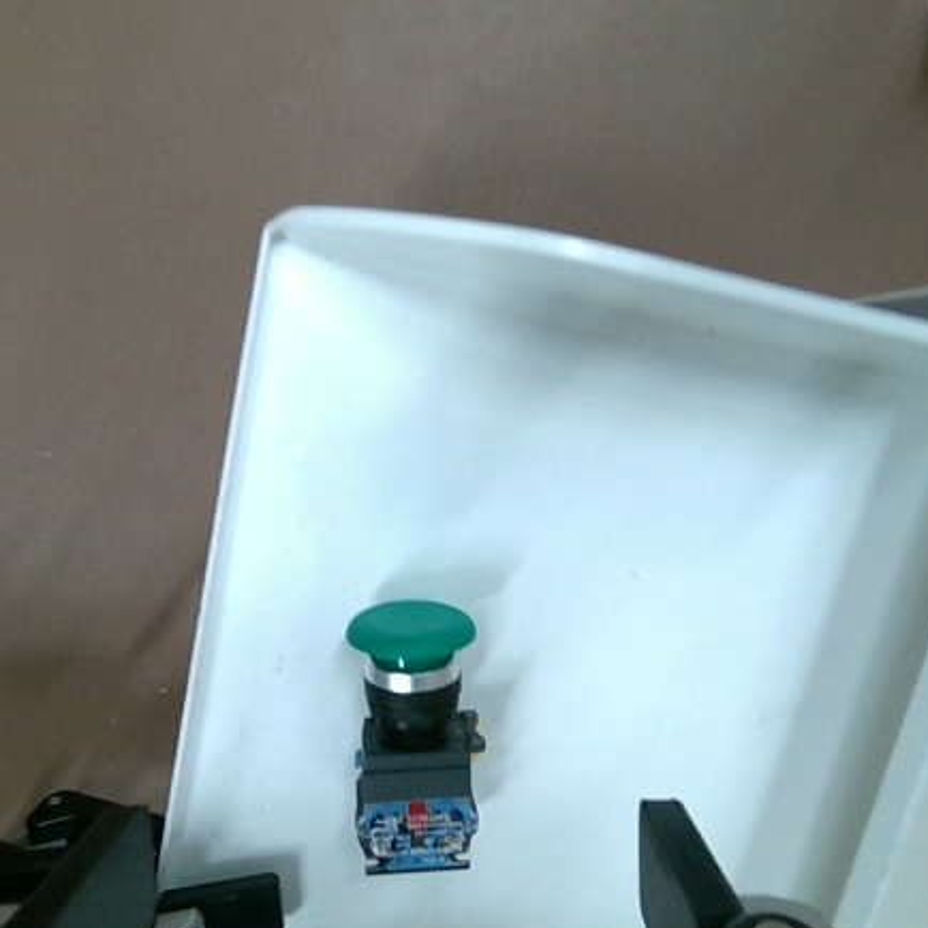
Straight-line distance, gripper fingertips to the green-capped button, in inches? 3.2 in
